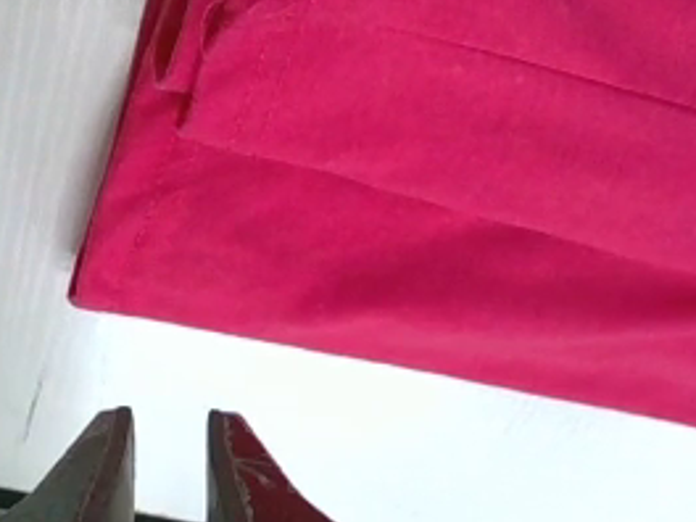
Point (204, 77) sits 9 inches from the camera.
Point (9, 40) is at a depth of 10 inches.
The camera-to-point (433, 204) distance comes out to 11 inches.
